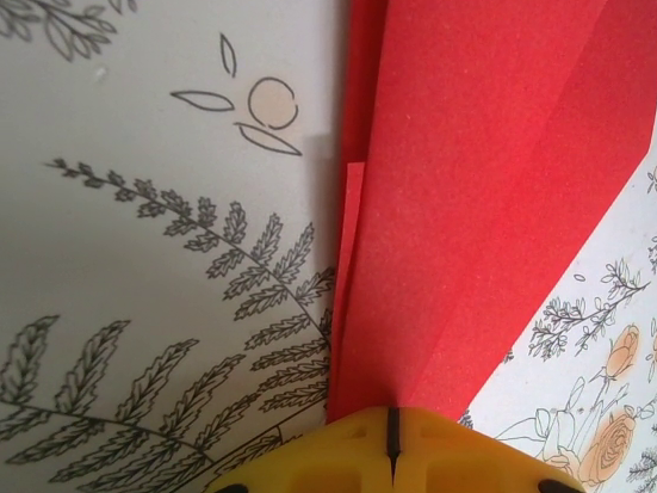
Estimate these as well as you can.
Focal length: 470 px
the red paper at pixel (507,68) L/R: Right.
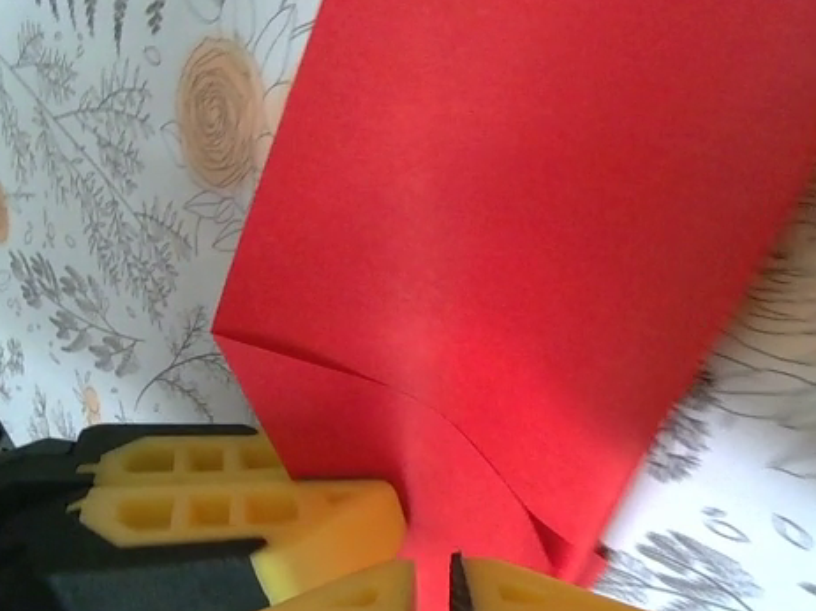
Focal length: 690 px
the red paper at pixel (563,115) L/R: Right.
